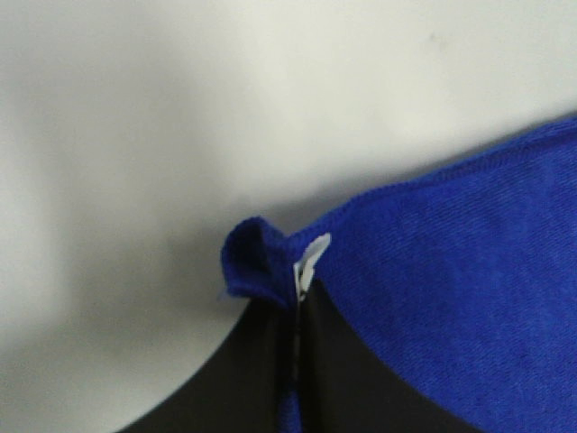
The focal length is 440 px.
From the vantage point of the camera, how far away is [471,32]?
16.6cm

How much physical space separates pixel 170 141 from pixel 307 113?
4.4 centimetres

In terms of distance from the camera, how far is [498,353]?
148mm

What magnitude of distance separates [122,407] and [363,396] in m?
0.08

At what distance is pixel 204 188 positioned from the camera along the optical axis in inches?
5.16

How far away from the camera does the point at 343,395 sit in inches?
2.68

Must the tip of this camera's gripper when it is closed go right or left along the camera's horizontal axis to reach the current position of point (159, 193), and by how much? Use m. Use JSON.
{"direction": "left", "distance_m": 0.036}

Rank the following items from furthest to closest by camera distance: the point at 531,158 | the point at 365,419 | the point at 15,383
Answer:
the point at 531,158 → the point at 15,383 → the point at 365,419

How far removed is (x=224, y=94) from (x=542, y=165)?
0.11 metres

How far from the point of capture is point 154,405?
125 mm

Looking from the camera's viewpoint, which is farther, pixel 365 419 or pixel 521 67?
pixel 521 67

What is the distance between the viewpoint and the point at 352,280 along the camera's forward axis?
13.0 centimetres

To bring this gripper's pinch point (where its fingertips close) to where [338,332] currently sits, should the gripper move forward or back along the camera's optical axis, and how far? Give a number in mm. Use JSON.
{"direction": "back", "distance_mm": 31}

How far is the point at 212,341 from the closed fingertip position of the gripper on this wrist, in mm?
27

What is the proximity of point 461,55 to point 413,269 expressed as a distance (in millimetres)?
82

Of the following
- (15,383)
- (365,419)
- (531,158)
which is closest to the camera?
(365,419)

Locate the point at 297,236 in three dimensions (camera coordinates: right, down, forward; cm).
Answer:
(0.3, 1.1, 11.7)

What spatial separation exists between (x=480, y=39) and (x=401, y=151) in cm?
5.5

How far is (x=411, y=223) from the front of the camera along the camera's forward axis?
0.14 m

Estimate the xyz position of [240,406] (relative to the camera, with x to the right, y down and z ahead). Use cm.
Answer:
(-0.7, 3.0, 6.5)

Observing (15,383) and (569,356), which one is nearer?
(15,383)

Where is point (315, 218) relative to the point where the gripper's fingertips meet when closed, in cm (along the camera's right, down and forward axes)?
(0.9, -2.5, 2.3)

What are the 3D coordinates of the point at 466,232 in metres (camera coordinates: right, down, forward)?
(0.058, 0.011, 0.143)

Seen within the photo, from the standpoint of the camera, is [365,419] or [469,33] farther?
[469,33]

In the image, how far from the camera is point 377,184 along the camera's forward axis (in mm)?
151

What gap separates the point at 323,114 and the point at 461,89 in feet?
0.19

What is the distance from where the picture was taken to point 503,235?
0.490ft
